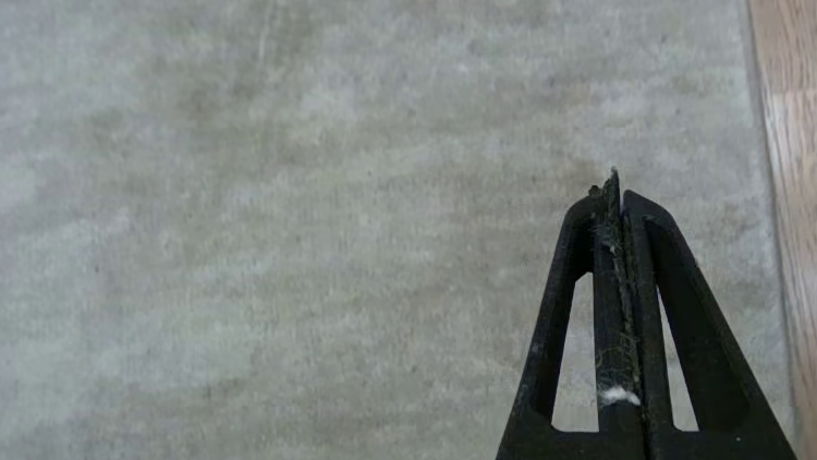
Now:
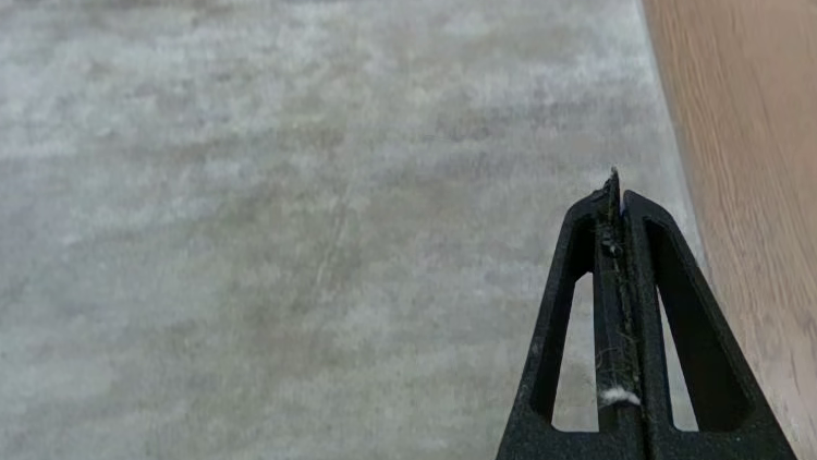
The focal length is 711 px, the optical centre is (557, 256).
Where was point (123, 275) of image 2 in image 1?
[19, 49]
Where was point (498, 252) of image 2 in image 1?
[485, 11]
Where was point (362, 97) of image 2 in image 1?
out of view
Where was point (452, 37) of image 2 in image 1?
out of view
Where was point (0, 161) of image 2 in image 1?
out of view
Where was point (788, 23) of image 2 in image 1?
out of view
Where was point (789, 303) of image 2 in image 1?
out of view
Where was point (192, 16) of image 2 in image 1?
out of view
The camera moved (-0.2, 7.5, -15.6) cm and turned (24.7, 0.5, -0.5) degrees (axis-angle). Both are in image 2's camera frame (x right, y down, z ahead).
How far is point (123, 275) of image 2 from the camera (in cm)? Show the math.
In image 1: (19, 49)
Lens distortion: small
Without the rotation = (19, 49) rotated by (-24.7, -0.5, 0.5) degrees = (26, 357)
Disparity in x = 26 - 123 = -97 px
Pixels from centre = 26 - 557 = -531 px
Depth = (focal length * move right - pixels from centre * move ahead) / disparity = (711 * (-0.2) - (-531) * (-15.6)) / (-97) = (-142.2 - 8283.6) / (-97) = -8425.8 / (-97) = 86.9 cm
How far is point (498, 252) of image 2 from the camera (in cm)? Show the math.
In image 1: (485, 11)
Lens distortion: small
Without the rotation = (485, 11) rotated by (-24.7, -0.5, 0.5) degrees = (483, 326)
Disparity in y = 326 - 252 = 74 px
Pixels from centre = 326 - 256 = 70 px
Depth = (focal length * move down - pixels from centre * move ahead) / disparity = (711 * 7.5 - 70 * (-15.6)) / 74 = (5332.5 - (-1092)) / 74 = 6424.5 / 74 = 86.8 cm
